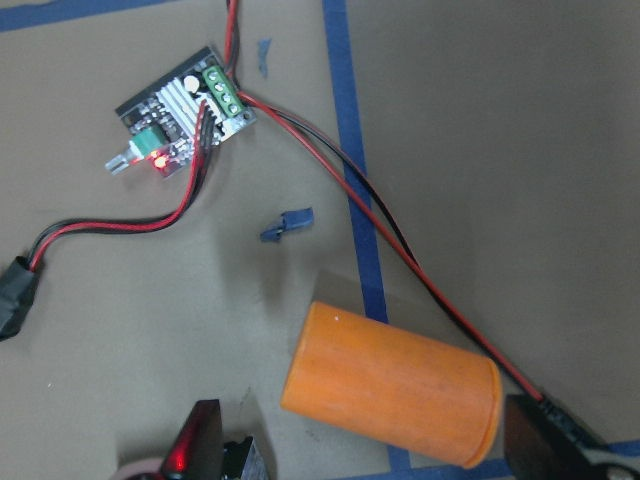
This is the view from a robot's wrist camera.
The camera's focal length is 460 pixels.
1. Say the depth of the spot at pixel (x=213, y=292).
I'd say 21.7 cm.
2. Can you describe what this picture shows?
An orange cylinder lies on a grey-brown surface marked with blue tape, near a small circuit board with a knob and red and black wires, with dark gripper parts at the bottom edge.
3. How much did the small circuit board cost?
The photo can't show what the circuit board cost.
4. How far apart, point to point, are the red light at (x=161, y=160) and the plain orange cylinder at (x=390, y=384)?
Looks like 13.6 cm.
